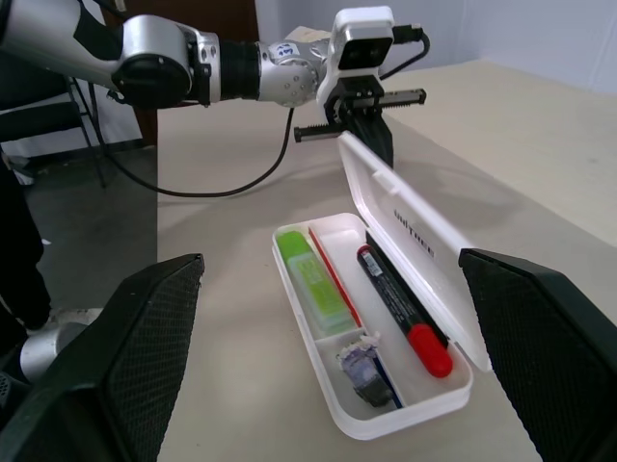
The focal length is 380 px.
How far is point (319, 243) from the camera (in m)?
0.346
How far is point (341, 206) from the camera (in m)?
0.417
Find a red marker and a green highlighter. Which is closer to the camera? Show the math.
Red marker: at (436, 358), depth: about 24.3 cm
Green highlighter: at (331, 313), depth: about 28.0 cm
Depths: 24.3 < 28.0
Closer: red marker
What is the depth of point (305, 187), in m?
0.452
